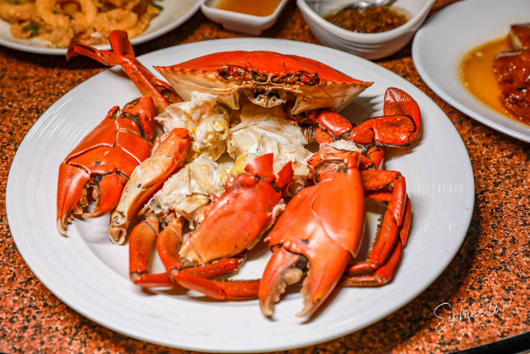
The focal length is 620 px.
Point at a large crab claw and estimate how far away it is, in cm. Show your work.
Position in the image: (333, 231)
Edges: (266, 315), (379, 172)
Apparent size = √((379 - 266)² + (315 - 172)²) = 182 px
Actual size ≈ 12.2 cm
Distance from the camera = focal length × actual size / apparent size = 620 × 12.2 / 182 = 41.6 cm
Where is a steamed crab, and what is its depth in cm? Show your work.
Position in the image: (266, 183)
Edges: (70, 53), (404, 239)
Apparent size = √((404 - 70)² + (239 - 53)²) = 382 px
Actual size ≈ 27.8 cm
Distance from the camera = focal length × actual size / apparent size = 620 × 27.8 / 382 = 45.1 cm
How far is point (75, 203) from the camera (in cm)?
46.2
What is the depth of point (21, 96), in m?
0.62
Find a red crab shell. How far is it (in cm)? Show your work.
Position in the image: (264, 79)
Edges: (155, 67), (371, 84)
Apparent size = √((371 - 155)² + (84 - 67)²) = 217 px
Actual size ≈ 17.3 cm
Distance from the camera = focal length × actual size / apparent size = 620 × 17.3 / 217 = 49.4 cm
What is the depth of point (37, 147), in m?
0.51
